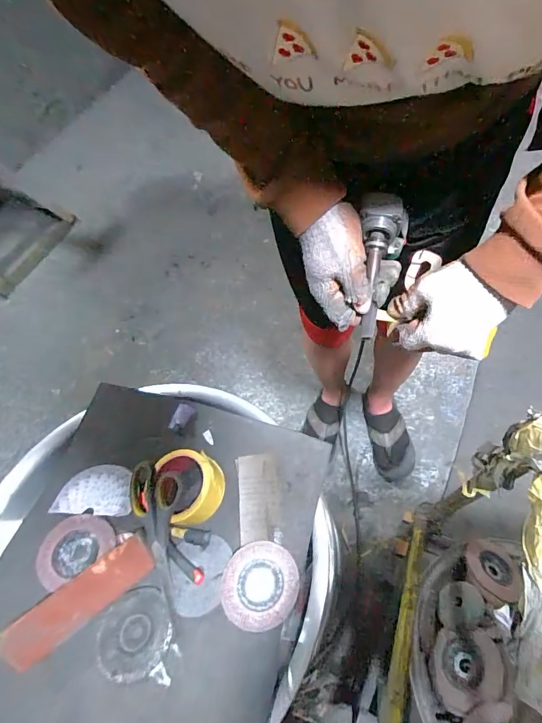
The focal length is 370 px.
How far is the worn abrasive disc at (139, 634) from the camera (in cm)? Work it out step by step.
Edge pixels: (134, 588), (134, 683)
Physical span ~ 11.2 cm
Span in pixels = 683 - 588 = 95 px
Distance from the camera = focal length * physical span / span in pixels = 370 * 11.2 / 95 = 43.6 cm
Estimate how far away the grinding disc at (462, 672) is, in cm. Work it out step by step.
Edge pixels: (463, 634), (463, 717)
Physical span ~ 10.8 cm
Span in pixels = 717 - 634 = 83 px
Distance from the camera = focal length * physical span / span in pixels = 370 * 10.8 / 83 = 48.1 cm
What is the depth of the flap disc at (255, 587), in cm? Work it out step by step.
Edge pixels: (260, 540), (260, 633)
Physical span ~ 11.4 cm
Span in pixels = 633 - 540 = 93 px
Distance from the camera = focal length * physical span / span in pixels = 370 * 11.4 / 93 = 45.4 cm
